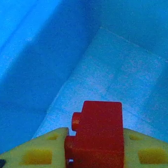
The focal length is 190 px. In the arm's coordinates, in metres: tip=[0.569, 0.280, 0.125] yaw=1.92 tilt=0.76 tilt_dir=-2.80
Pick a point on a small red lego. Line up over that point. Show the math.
Small red lego: pixel (100, 119)
Going straight down, the gripper lands at: (94, 138)
Offset right in the image ≈ 0.003 m
Offset up in the image ≈ 0.008 m
Image right, in the arm's axes = (cos(yaw), sin(yaw)) = (cos(1.92), sin(1.92)) = (-0.342, 0.940)
Image up, in the arm's axes = (-sin(yaw), cos(yaw)) = (-0.940, -0.342)
Move = offset right · image right + offset up · image up = 0.003 · (-0.342, 0.940) + 0.008 · (-0.940, -0.342) = (-0.009, 0.000) m
Goal = tip + move = (0.569, 0.280) + (-0.009, 0.000) = (0.560, 0.280) m
Length of the move = √((-0.009)² + 0.000²) = 0.009 m
Lined up before moving (within 0.02 m)? 0.009 < 0.02, so yes
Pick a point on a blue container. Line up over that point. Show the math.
Blue container: pixel (130, 75)
Going straight down, the gripper lands at: (94, 138)
Offset right in the image ≈ 0.040 m
Offset up in the image ≈ 0.057 m
Image right, in the arm's axes = (cos(yaw), sin(yaw)) = (cos(1.92), sin(1.92)) = (-0.342, 0.940)
Image up, in the arm's axes = (-sin(yaw), cos(yaw)) = (-0.940, -0.342)
Move = offset right · image right + offset up · image up = 0.040 · (-0.342, 0.940) + 0.057 · (-0.940, -0.342) = (-0.067, 0.018) m
Goal = tip + move = (0.569, 0.280) + (-0.067, 0.018) = (0.502, 0.298) m
Length of the move = √((-0.067)² + 0.018²) = 0.069 m
Lined up before moving (within 0.02 m)? 0.069 ≥ 0.02, so no
